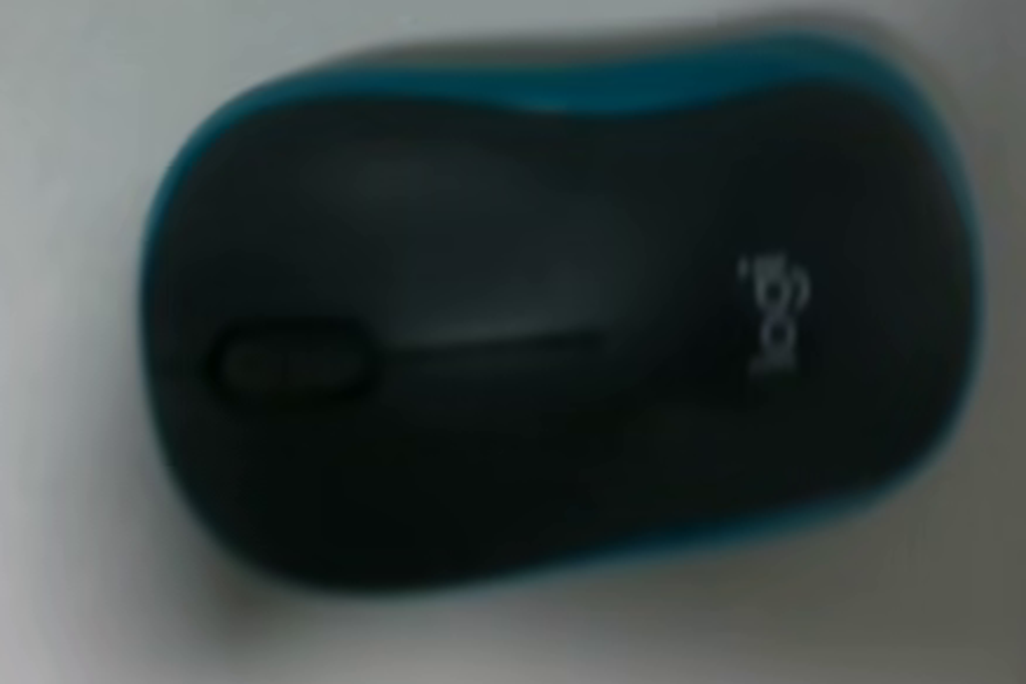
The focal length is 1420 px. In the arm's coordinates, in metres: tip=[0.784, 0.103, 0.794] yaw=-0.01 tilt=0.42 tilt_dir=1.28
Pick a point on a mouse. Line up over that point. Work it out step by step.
Mouse: at (502, 317)
Going straight down, the gripper lands at: (406, 383)
Error right in the image: about 0.012 m
Error up in the image: about 0.008 m
Image right, in the arm's axes = (cos(yaw), sin(yaw)) = (cos(-0.01), sin(-0.01)) = (1.000, -0.010)
Image up, in the arm's axes = (-sin(yaw), cos(yaw)) = (0.010, 1.000)
Move = error right * image right + error up * image up = 0.012 * (1.000, -0.010) + 0.008 * (0.010, 1.000) = (0.012, 0.008) m
New position = tip + move = (0.784, 0.103) + (0.012, 0.008) = (0.796, 0.111) m
Length of the move = sqrt(0.012^2 + 0.008^2) = 0.014 m
Lined up before moving (within 0.02 m)? 0.014 < 0.02, so yes
